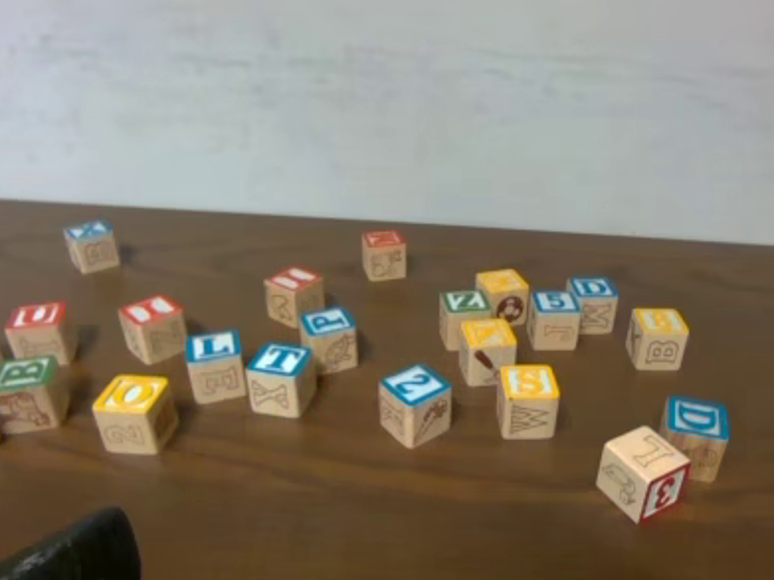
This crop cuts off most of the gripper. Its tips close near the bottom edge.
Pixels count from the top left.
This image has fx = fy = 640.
- Is the yellow-faced cube at (656, 341) left or right of the robot hand?
- Right.
- At what distance from the camera does the wooden cube at (644, 468) appear?
- 30.3 cm.
- Is the wooden cube at (644, 468) to the gripper's left or to its right?
- Right.
- if the hand moves 40 cm straight ahead, does it still fall short of the yellow-faced cube at (656, 341)
- No.
